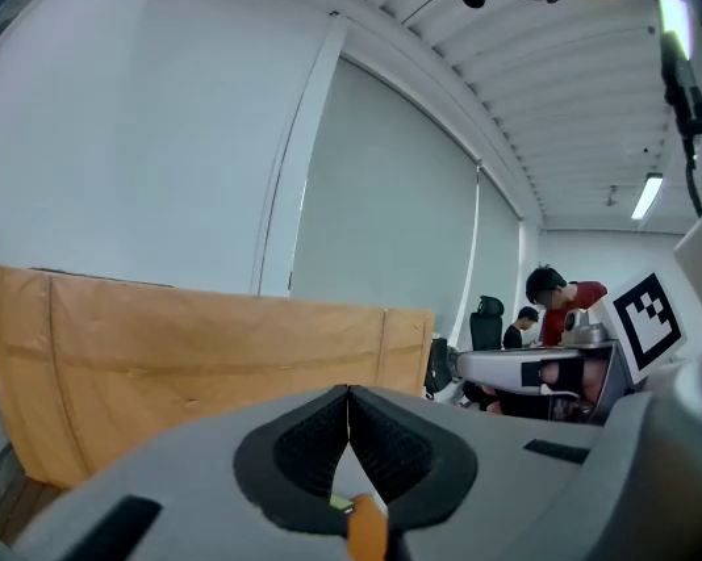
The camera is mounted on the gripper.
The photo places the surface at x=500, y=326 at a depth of 4.7ft.
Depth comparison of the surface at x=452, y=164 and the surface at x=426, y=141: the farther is the surface at x=452, y=164.
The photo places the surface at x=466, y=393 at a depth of 4.2ft.
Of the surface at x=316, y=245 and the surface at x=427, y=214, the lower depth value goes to the surface at x=316, y=245.
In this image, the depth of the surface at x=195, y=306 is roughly 1.5ft.
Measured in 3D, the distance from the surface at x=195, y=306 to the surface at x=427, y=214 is 4.7ft.
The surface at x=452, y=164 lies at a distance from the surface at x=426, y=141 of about 1.2ft.
